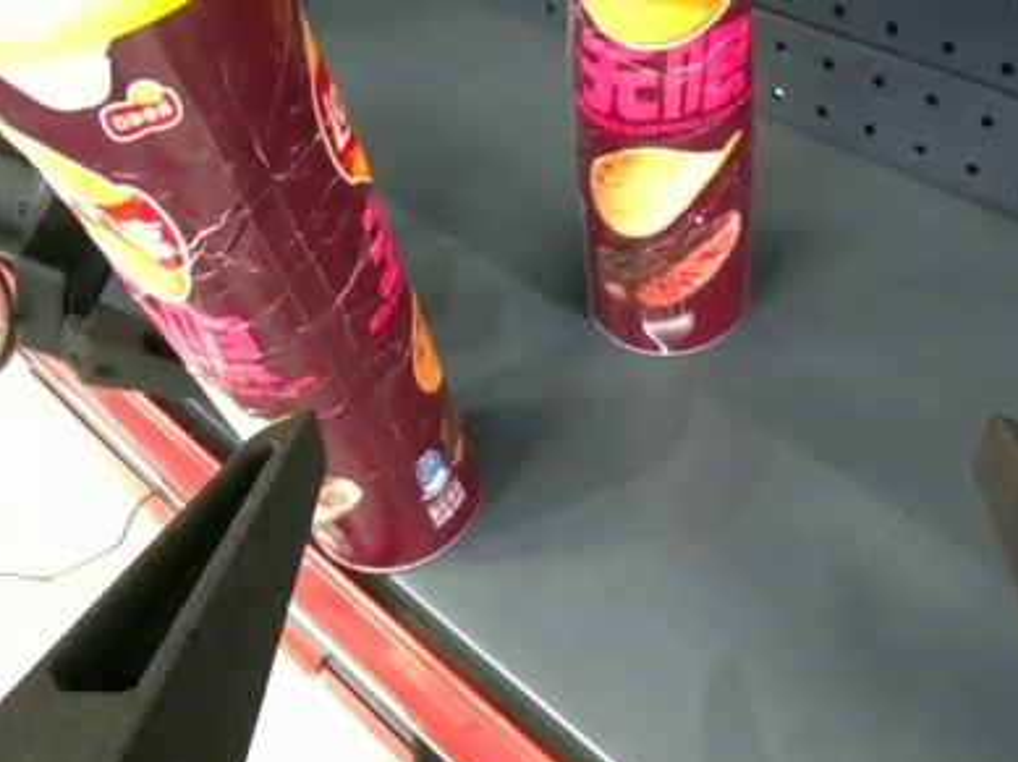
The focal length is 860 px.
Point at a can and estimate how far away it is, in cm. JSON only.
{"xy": [168, 103], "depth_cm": 13.6}
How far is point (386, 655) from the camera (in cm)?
30.4
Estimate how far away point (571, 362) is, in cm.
34.9
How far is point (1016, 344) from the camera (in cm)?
33.5
